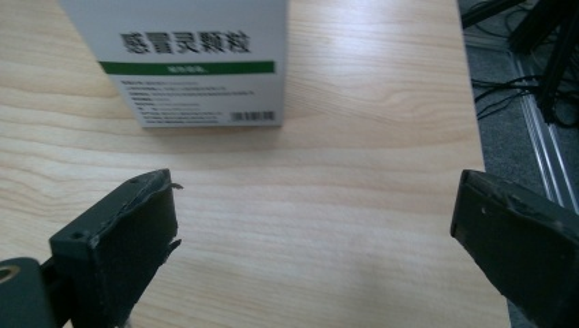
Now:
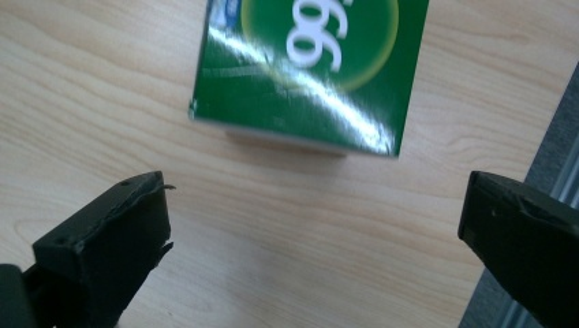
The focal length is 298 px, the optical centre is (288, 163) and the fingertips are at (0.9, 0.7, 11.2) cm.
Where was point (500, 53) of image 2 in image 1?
[395, 32]
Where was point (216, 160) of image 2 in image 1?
[132, 157]
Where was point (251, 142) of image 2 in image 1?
[171, 133]
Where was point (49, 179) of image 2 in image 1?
out of view
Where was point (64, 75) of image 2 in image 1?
out of view
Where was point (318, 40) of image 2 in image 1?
out of view
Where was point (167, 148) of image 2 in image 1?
[74, 156]
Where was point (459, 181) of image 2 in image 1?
[411, 130]
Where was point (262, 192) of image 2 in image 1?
[190, 180]
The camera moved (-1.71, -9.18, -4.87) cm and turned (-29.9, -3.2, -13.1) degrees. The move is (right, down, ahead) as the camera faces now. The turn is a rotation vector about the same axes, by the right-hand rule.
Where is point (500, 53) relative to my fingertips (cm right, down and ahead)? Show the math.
Match in image 1: (395, 32)
Lens distortion: small
Corrected for the turn = (395, 32) rotated by (29.9, 3.2, 13.1) degrees = (541, -193)
Disparity in y = -193 − 53 = -246 px
Pixels from centre = -193 − 163 = -356 px
Depth = (focal length × move down − pixels from centre × move ahead) / disparity = (298 × (-9.18) − (-356) × (-4.87)) / (-246) = (-2735.64 − 1733.72) / (-246) = -4469.36 / (-246) = 18.2 cm
Right of the camera ≈ 13.1 cm
Down from the camera ≈ -6.8 cm
Offset = (right, down, depth) − fingertips = (13.1, -6.8, 18.2) − (0.9, 0.7, 11.2) = (12.2, -7.5, 7.0) cm
If I closed now, would that point be between the fingertips? no
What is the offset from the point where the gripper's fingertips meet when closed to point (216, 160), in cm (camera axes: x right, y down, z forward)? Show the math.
Match in image 1: (132, 157)
Lens distortion: small
Corrected for the turn = (132, 157) rotated by (29.9, 3.2, 13.1) degrees = (150, -55)
Disparity in y = -55 − 160 = -215 px
Pixels from centre = -55 − 163 = -218 px
Depth = (focal length × move down − pixels from centre × move ahead) / disparity = (298 × (-9.18) − (-218) × (-4.87)) / (-215) = (-2735.64 − 1061.66) / (-215) = -3797.3 / (-215) = 17.7 cm
Right of the camera = (x − centre x) × depth / focal length = (216 − 288) × 17.7 / 298 = -4.3 cm
Down from the camera = (y − centre y) × depth / focal length = (160 − 163) × 17.7 / 298 = -0.2 cm
Offset = (right, down, depth) − fingertips = (-4.3, -0.2, 17.7) − (0.9, 0.7, 11.2) = (-5.2, -0.9, 6.5) cm
If I closed now, would that point be between the fingertips? no
